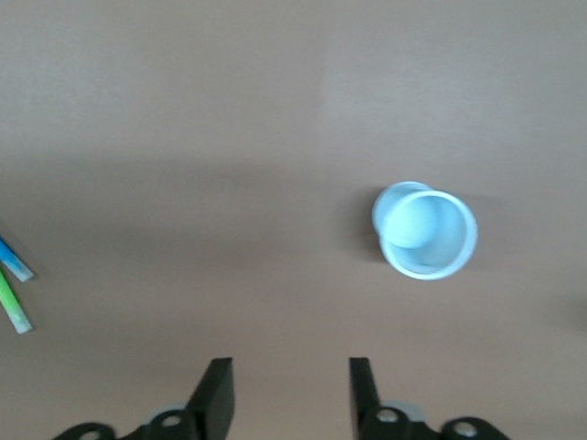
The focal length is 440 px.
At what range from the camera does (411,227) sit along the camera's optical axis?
19.57 inches

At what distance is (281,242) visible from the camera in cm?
52.2

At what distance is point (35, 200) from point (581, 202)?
0.649m

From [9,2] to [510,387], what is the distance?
0.747m

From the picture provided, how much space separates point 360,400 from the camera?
12.6 cm

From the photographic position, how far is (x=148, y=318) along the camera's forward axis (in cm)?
55.9

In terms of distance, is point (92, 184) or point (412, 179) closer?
point (412, 179)

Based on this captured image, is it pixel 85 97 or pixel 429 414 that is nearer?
pixel 85 97

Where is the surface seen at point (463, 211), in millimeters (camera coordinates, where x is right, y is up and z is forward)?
(169, 9, 423)

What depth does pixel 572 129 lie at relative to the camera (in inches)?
18.30

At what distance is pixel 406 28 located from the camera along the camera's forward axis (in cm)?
46.1

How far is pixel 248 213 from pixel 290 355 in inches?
7.49

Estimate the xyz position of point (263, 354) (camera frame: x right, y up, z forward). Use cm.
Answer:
(-3.7, -17.2, 55.5)

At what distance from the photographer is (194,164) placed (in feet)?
1.683

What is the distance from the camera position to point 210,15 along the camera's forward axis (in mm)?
478

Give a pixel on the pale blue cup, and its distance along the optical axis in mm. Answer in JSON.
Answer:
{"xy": [426, 231], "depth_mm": 496}

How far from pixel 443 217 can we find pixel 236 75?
28.2 cm

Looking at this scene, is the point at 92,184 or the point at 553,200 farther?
the point at 92,184
